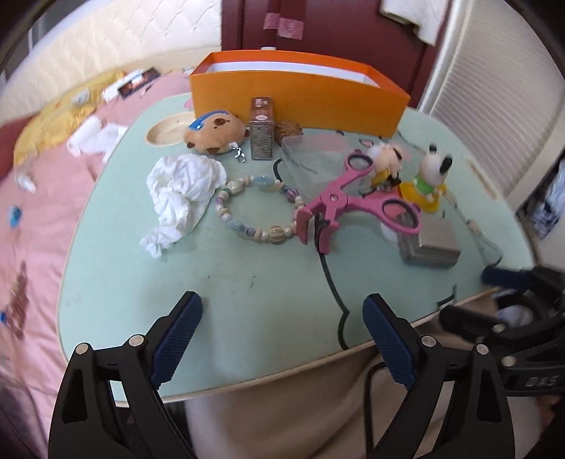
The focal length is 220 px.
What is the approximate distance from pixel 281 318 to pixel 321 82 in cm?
20.5

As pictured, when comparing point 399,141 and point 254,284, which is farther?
point 399,141

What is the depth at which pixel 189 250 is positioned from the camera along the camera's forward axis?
0.133 m

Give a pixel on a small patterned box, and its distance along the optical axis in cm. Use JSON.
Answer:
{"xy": [262, 128], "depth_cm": 15.6}

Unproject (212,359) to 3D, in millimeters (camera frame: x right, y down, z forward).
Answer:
(-37, 66, 99)

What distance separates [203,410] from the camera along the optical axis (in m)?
0.086

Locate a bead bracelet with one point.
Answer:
[254, 208]

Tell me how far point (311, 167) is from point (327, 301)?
0.383 feet

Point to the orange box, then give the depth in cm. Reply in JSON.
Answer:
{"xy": [296, 95], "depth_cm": 18.2}

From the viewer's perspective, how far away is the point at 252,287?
4.88 inches

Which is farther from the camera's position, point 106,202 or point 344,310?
point 106,202

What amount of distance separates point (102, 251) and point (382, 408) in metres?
0.220

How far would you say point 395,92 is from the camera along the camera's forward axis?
0.655ft

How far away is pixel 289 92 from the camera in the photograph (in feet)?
0.587

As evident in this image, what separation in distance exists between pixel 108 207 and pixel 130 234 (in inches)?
1.88

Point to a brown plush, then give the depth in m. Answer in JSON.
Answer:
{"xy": [215, 132], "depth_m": 0.161}

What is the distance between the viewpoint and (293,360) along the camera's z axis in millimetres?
104

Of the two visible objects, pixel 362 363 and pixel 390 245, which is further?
pixel 390 245

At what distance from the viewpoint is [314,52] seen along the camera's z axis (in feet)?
1.802

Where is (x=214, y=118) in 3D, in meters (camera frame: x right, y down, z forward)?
(-0.058, -0.104, 0.165)

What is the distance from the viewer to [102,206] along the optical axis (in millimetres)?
146
